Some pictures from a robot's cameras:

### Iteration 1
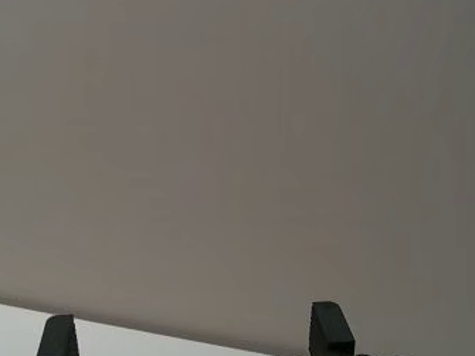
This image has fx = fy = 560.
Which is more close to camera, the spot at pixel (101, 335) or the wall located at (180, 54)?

The wall located at (180, 54)

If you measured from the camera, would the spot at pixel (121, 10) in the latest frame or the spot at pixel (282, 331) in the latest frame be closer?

The spot at pixel (121, 10) in the latest frame

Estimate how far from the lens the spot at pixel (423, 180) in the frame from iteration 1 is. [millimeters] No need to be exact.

~378 millimetres


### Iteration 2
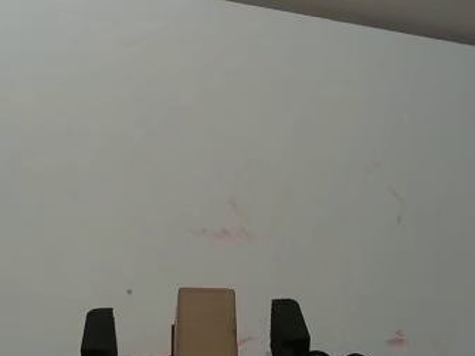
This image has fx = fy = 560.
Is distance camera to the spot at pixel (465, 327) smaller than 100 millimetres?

Nope


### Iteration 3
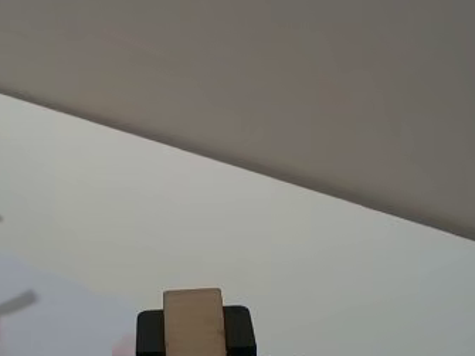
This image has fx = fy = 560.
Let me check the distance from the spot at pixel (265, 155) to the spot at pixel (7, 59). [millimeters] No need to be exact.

~259 millimetres


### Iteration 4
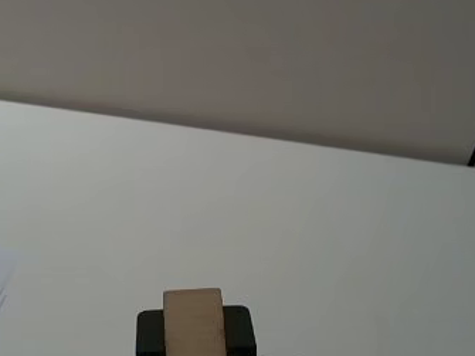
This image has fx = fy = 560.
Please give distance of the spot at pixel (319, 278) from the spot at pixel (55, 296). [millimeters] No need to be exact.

~153 millimetres

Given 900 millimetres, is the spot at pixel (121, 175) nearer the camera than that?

Yep

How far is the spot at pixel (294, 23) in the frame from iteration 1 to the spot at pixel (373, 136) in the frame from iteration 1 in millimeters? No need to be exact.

~89 millimetres


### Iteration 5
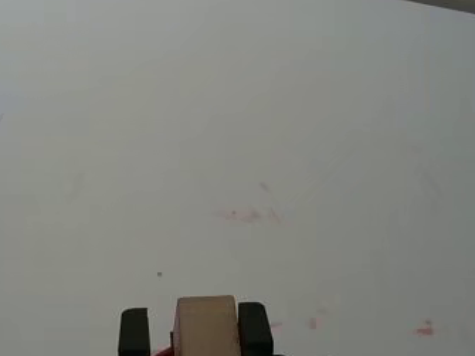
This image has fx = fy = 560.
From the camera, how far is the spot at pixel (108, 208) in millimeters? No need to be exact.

~243 millimetres

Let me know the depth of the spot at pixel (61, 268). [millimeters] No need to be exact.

~221 millimetres

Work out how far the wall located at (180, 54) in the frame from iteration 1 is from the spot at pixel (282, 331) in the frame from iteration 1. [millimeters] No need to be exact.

~229 millimetres

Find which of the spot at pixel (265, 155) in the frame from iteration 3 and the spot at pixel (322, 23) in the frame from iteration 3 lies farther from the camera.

The spot at pixel (265, 155) in the frame from iteration 3

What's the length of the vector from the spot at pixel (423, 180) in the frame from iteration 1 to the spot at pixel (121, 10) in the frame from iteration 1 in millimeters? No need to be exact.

~227 millimetres

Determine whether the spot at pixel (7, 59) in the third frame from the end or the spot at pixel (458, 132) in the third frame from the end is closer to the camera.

The spot at pixel (458, 132) in the third frame from the end

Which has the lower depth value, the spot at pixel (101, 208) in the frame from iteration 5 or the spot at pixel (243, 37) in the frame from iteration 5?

The spot at pixel (101, 208) in the frame from iteration 5

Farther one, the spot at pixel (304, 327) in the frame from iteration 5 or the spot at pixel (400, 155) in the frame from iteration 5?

The spot at pixel (400, 155) in the frame from iteration 5

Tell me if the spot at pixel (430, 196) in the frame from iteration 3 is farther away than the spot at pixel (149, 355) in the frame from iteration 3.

Yep

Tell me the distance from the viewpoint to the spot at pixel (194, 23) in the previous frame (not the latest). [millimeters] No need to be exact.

~376 millimetres

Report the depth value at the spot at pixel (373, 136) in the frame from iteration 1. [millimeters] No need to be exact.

~371 millimetres

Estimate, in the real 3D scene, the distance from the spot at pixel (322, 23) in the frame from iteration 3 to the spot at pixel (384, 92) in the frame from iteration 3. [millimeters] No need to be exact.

~57 millimetres

